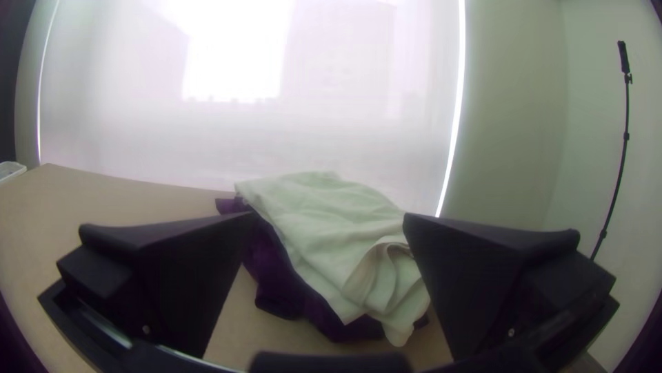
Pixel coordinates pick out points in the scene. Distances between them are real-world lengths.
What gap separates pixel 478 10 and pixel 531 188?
596mm

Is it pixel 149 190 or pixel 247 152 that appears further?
pixel 247 152

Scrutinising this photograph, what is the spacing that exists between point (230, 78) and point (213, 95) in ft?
0.226

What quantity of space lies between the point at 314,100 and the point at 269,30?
246 mm

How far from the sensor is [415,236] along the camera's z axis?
3.57 inches

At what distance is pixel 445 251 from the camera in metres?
0.069

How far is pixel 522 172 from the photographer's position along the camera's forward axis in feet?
1.532

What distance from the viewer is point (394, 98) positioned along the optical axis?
0.681 meters

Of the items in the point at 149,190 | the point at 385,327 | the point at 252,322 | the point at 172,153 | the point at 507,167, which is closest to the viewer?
the point at 385,327

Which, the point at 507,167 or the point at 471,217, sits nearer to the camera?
the point at 507,167

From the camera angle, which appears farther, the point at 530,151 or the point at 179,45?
the point at 179,45

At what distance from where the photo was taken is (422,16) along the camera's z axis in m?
0.639

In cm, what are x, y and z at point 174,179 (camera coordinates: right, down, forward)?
(-48.2, 6.6, 60.8)

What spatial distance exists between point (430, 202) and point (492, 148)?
30.2cm

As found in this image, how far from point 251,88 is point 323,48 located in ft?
0.760

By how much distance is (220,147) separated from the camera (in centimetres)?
62.0

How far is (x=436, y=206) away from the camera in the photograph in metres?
0.792

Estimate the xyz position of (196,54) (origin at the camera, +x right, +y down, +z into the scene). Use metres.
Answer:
(-0.391, -0.301, 0.556)

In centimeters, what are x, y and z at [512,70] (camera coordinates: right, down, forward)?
(50.6, -24.5, 48.4)

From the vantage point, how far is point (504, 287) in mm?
41

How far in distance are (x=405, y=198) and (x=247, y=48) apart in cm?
67.7

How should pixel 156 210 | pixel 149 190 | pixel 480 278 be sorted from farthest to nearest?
pixel 149 190
pixel 156 210
pixel 480 278

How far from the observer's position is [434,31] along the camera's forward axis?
0.657m
